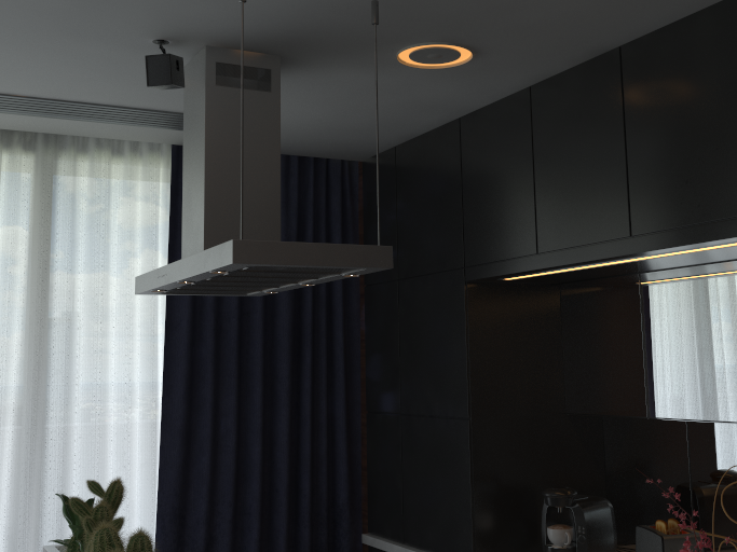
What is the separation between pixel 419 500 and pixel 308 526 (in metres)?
0.62

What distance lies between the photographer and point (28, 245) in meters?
4.16

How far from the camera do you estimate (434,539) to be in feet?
13.2

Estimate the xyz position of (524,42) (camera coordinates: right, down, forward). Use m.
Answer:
(0.50, -0.75, 2.98)

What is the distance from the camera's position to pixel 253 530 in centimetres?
435

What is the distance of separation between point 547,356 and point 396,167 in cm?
112

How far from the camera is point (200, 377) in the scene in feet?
14.3

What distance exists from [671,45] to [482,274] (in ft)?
4.06

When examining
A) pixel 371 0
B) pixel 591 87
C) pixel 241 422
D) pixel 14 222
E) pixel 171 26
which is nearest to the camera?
pixel 371 0

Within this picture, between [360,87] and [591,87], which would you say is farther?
[360,87]

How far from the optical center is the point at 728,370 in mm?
3197

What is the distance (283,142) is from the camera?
4.34 meters

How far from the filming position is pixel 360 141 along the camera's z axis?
14.2ft

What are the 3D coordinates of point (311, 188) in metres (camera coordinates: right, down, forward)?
(-0.28, -0.43, 4.62)

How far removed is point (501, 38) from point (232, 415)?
223cm

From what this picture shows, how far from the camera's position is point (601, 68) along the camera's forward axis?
3.09 m

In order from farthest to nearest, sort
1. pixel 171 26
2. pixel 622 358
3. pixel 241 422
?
1. pixel 241 422
2. pixel 622 358
3. pixel 171 26

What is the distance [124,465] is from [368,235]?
1510 millimetres

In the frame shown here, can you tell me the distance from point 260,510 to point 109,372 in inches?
35.7

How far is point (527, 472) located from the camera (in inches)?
153

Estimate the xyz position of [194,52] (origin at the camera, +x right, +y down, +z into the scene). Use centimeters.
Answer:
(-56, -72, 306)

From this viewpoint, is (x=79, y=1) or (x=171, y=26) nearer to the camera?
(x=79, y=1)

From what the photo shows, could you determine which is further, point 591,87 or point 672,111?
point 591,87
